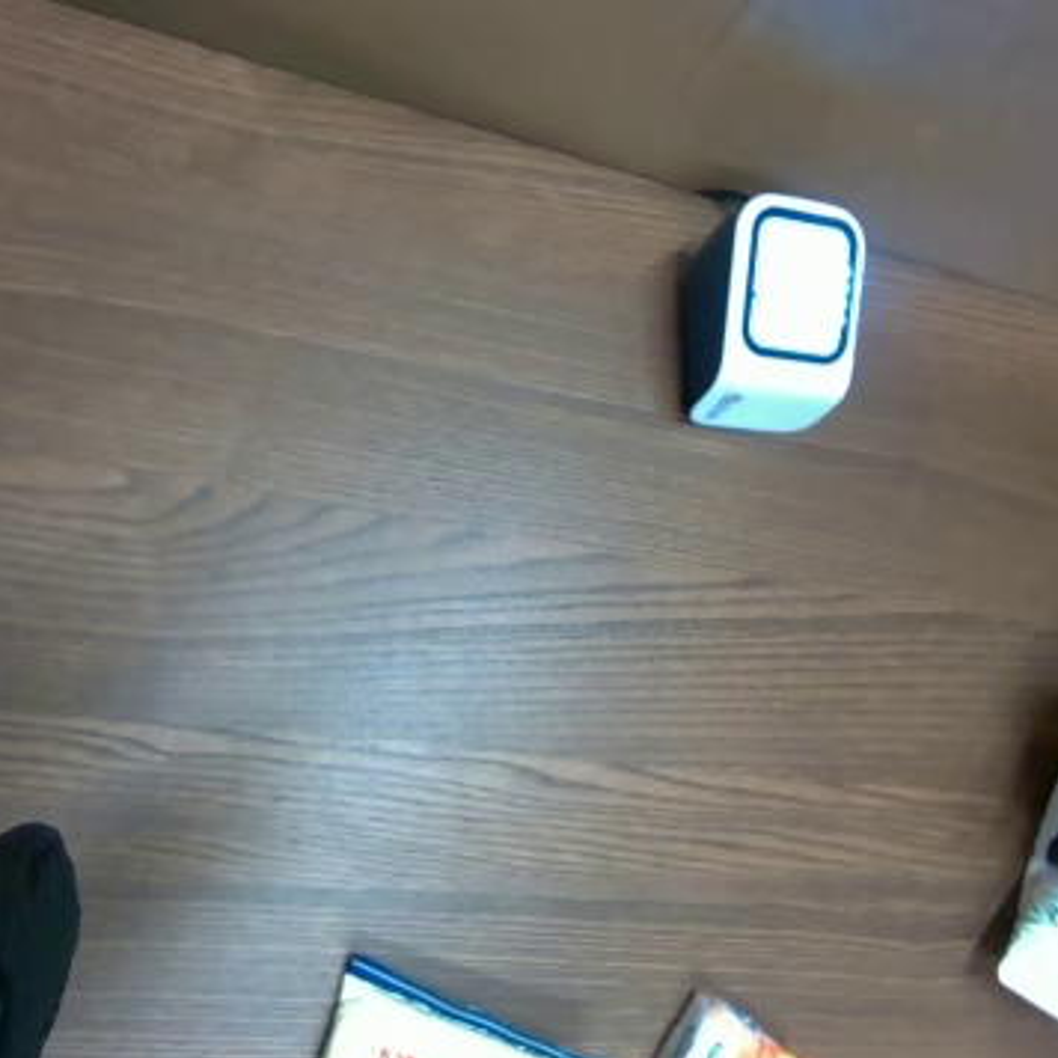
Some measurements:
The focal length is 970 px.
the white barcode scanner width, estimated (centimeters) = 10
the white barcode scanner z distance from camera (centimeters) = 55
